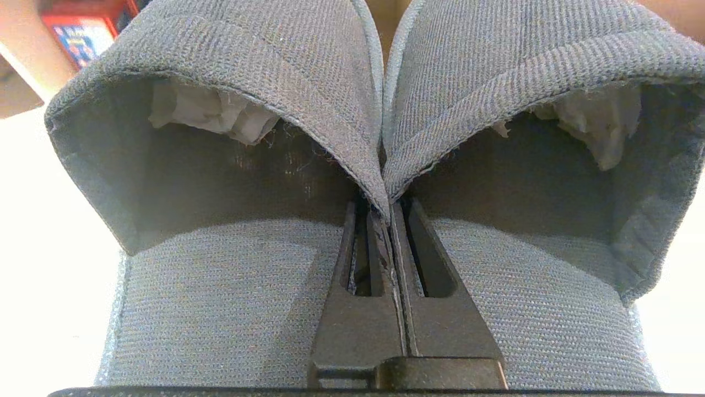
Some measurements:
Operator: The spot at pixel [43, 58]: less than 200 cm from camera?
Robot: Yes
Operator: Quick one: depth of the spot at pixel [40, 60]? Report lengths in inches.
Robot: 29.1 in
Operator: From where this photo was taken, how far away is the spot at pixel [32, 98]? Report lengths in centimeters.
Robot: 85.9 cm
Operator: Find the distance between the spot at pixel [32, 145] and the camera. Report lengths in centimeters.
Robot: 85.3 cm
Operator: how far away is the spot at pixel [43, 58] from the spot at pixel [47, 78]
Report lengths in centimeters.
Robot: 4.1 cm
